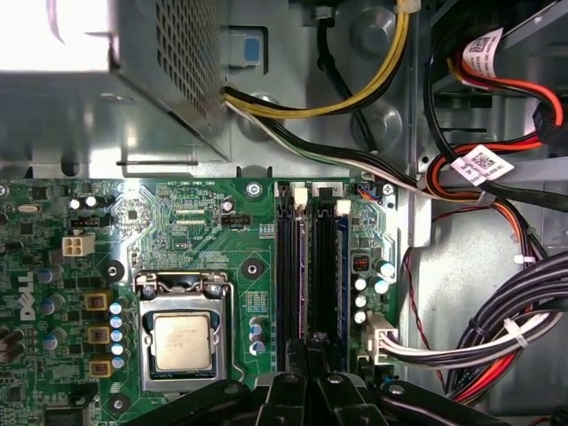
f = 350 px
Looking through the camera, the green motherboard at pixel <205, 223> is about 19 cm away.
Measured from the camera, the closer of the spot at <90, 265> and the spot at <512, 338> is the spot at <512, 338>.
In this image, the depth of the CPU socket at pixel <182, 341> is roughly 19 cm.
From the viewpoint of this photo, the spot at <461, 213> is 21 cm away.
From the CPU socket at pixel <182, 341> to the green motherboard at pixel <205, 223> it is 6 cm.
